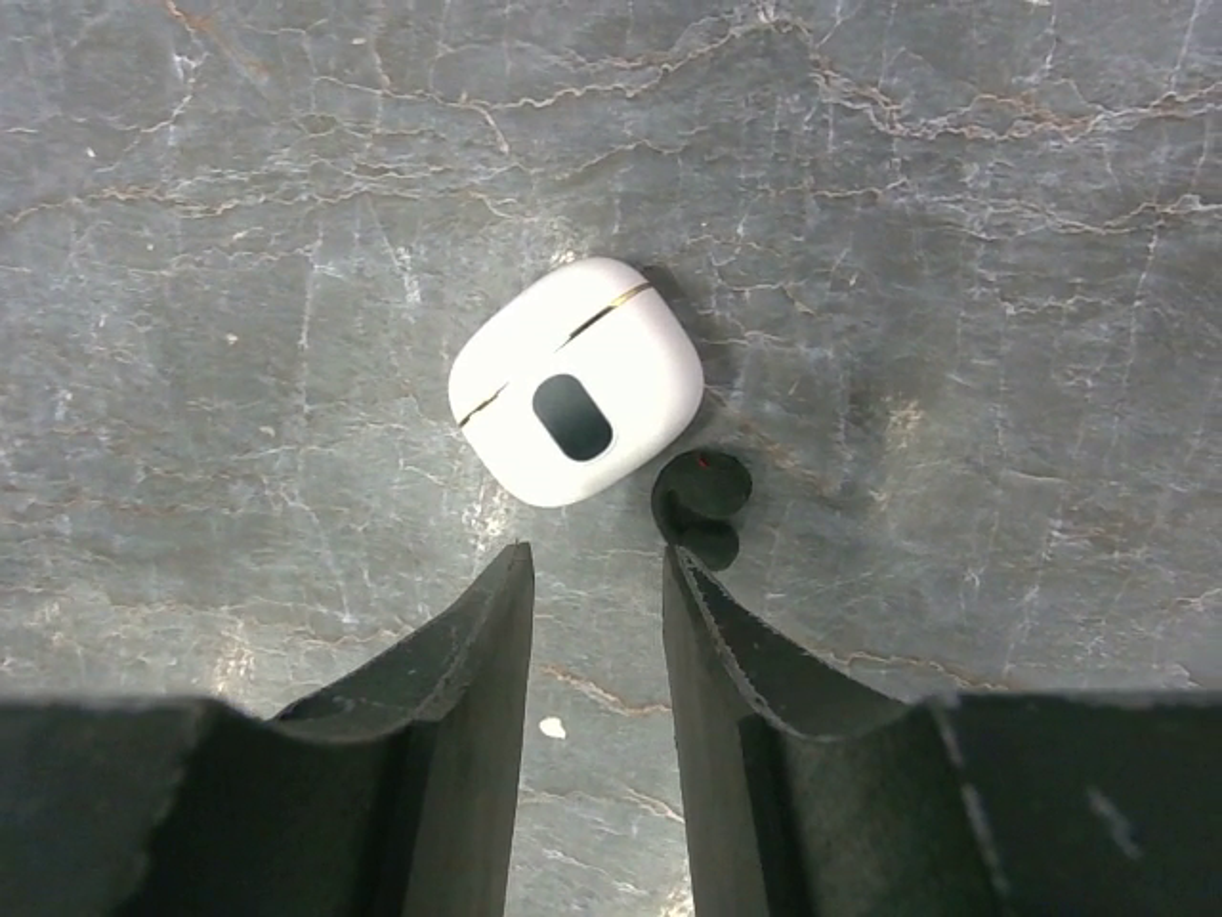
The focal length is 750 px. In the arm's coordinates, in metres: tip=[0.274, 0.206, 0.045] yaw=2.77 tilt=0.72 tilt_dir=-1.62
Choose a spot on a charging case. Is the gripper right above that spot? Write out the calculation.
Charging case: at (579, 381)
Where the gripper would land: (636, 520)
Gap right in the picture ≈ -0.006 m
Gap up in the picture ≈ 0.035 m
Picture right, in the arm's axes = (cos(yaw), sin(yaw)) = (cos(2.77), sin(2.77)) = (-0.932, 0.363)
Picture up, in the arm's axes = (-sin(yaw), cos(yaw)) = (-0.363, -0.932)
Move = gap right × picture right + gap up × picture up = -0.006 × (-0.932, 0.363) + 0.035 × (-0.363, -0.932) = (-0.007, -0.035) m
Goal = tip + move = (0.274, 0.206) + (-0.007, -0.035) = (0.267, 0.171) m
Length of the move = √((-0.007)² + (-0.035)²) = 0.036 m
Lined up (within 0.02 m)? 0.036 ≥ 0.02, so no
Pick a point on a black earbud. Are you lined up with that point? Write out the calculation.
Black earbud: at (701, 488)
Where the gripper would land: (636, 520)
Gap right in the picture ≈ 0.016 m
Gap up in the picture ≈ 0.011 m
Picture right, in the arm's axes = (cos(yaw), sin(yaw)) = (cos(2.77), sin(2.77)) = (-0.932, 0.363)
Picture up, in the arm's axes = (-sin(yaw), cos(yaw)) = (-0.363, -0.932)
Move = gap right × picture right + gap up × picture up = 0.016 × (-0.932, 0.363) + 0.011 × (-0.363, -0.932) = (-0.019, -0.004) m
Goal = tip + move = (0.274, 0.206) + (-0.019, -0.004) = (0.255, 0.202) m
Length of the move = √((-0.019)² + (-0.004)²) = 0.019 m
Lined up (within 0.02 m)? 0.019 < 0.02, so yes
